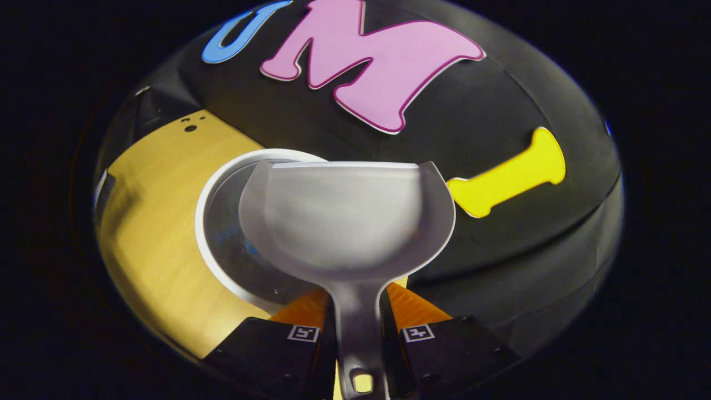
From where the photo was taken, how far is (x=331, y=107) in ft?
1.037

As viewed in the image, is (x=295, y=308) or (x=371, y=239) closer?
(x=295, y=308)

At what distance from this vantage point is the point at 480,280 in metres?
0.512

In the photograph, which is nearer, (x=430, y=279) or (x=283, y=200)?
(x=283, y=200)

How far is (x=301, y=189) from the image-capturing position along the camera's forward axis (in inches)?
7.19

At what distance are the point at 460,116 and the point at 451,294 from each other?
0.701 metres

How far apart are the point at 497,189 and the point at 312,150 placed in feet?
1.535

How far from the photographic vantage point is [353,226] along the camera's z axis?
6.93 inches

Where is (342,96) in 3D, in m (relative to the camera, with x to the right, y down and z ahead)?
(-0.028, -0.236, 0.287)

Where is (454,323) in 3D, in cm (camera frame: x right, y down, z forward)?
(5.0, 7.0, 6.1)

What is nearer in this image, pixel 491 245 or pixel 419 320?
pixel 419 320

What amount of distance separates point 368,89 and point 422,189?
0.234 metres

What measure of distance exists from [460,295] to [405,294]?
2.176ft

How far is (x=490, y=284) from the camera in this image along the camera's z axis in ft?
1.565

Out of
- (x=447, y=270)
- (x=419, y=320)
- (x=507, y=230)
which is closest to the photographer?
(x=419, y=320)

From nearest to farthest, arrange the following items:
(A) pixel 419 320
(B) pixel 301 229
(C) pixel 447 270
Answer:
(A) pixel 419 320 < (B) pixel 301 229 < (C) pixel 447 270

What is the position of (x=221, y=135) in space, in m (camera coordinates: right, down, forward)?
(-0.509, -0.293, 0.481)

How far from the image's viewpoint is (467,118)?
9.36 inches

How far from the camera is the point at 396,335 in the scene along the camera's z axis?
0.217 feet

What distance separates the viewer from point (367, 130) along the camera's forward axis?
13.22 inches

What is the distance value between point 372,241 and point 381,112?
0.268m

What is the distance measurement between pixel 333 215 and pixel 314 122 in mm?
298

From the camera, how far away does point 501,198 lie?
323 millimetres
